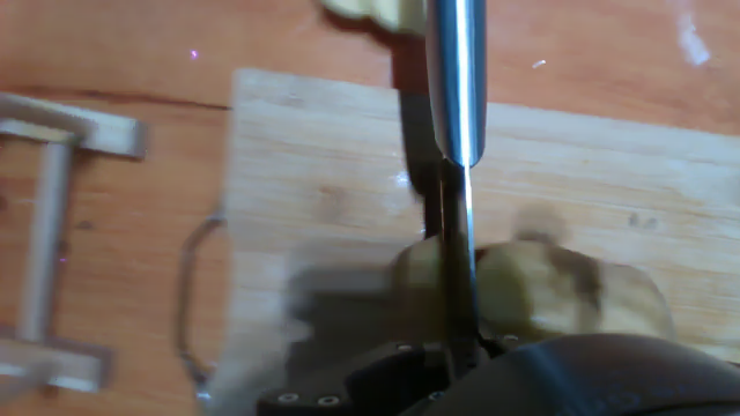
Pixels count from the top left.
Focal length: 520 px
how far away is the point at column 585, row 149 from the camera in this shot about 27.3 centimetres
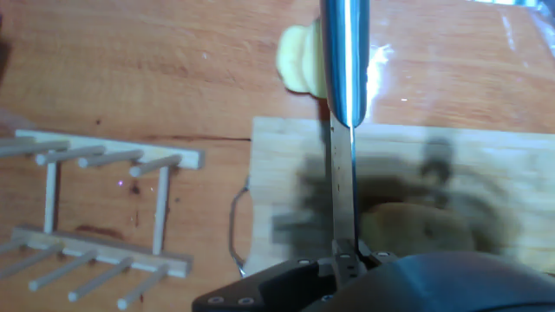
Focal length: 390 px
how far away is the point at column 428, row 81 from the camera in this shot about 39.4 centimetres
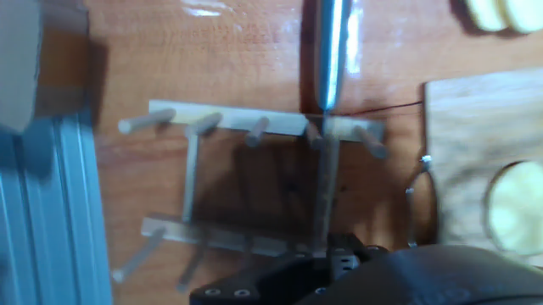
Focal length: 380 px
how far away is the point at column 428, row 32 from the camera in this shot about 33.7 centimetres
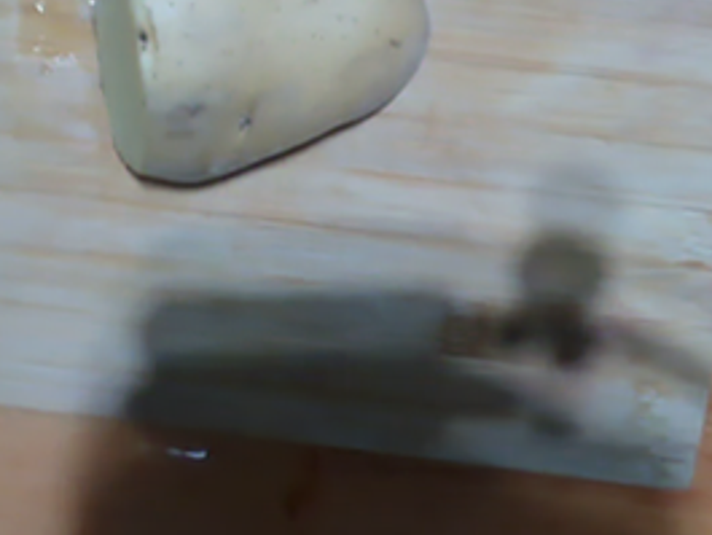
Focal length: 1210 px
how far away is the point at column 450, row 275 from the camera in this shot about 41.1 centimetres
